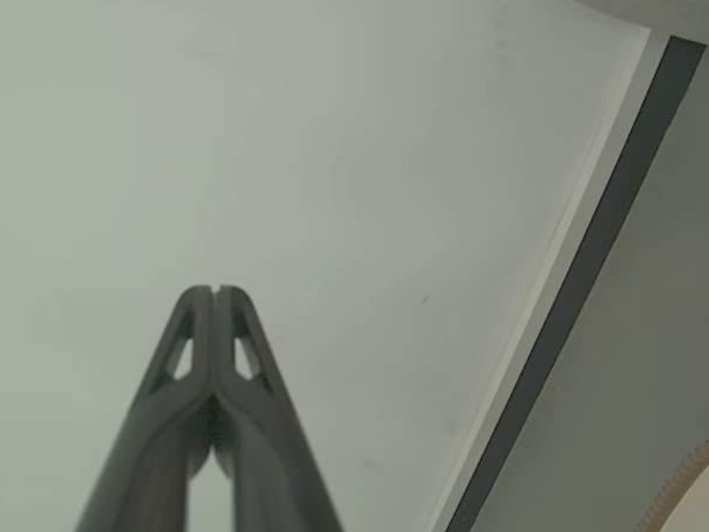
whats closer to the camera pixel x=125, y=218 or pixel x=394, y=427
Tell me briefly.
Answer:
Pixel x=125, y=218 is in front.
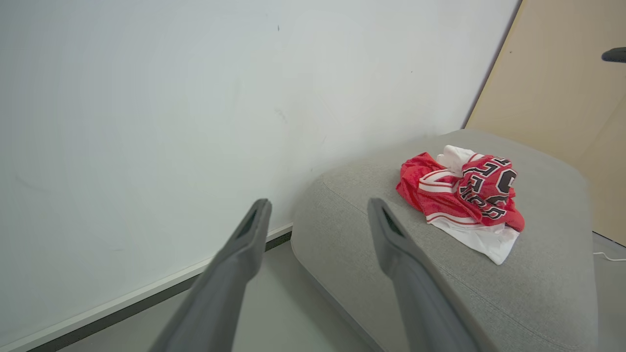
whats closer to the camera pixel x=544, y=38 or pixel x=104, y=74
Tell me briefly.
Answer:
Pixel x=104, y=74 is in front.
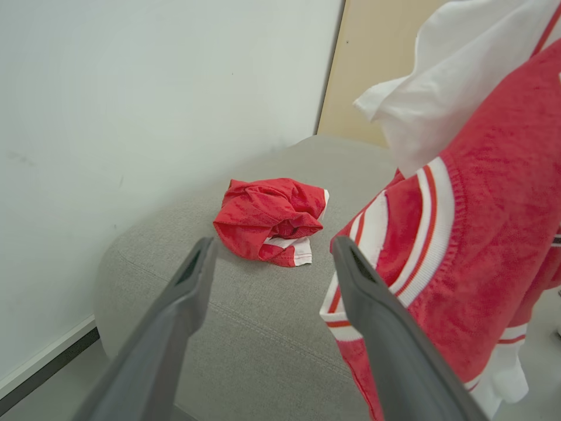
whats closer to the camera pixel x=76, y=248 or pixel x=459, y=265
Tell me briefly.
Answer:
Pixel x=459, y=265 is in front.
